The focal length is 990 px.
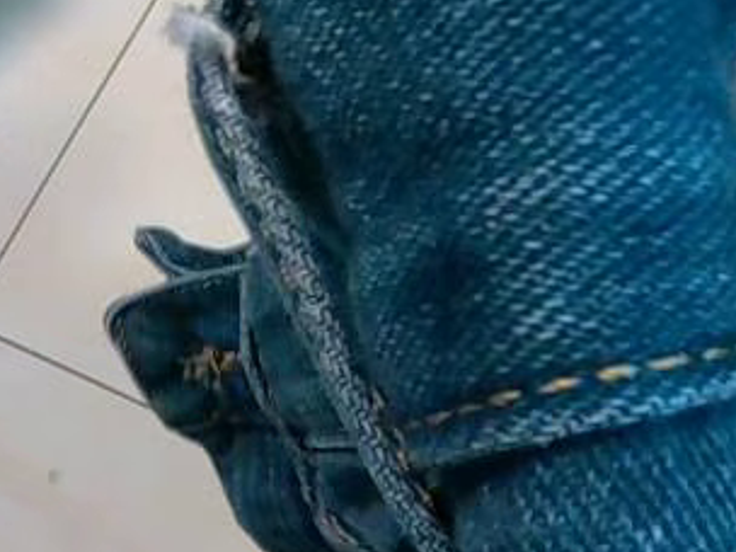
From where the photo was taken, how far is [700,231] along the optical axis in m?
0.061

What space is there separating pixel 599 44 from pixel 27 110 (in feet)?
3.344

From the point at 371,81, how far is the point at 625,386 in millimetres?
26

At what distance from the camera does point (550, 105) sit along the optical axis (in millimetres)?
61

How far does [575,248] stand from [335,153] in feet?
0.063

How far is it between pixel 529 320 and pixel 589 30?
19 millimetres

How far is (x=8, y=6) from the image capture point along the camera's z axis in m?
1.036

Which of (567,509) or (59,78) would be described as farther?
(59,78)

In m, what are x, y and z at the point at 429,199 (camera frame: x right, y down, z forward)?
(0.004, -0.005, 0.064)

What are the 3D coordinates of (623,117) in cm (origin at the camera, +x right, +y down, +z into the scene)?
(1.6, -1.0, 6.1)

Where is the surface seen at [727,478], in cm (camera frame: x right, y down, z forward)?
(2.2, 1.3, 5.9)

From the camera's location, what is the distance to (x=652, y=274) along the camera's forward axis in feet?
0.195

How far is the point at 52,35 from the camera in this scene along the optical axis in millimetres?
1028

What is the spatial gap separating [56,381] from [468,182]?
0.926 metres

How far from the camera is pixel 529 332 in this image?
0.195ft

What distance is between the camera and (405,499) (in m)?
0.069

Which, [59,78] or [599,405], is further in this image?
[59,78]

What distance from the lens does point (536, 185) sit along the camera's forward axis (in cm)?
6.0

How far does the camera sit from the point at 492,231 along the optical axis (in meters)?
0.061
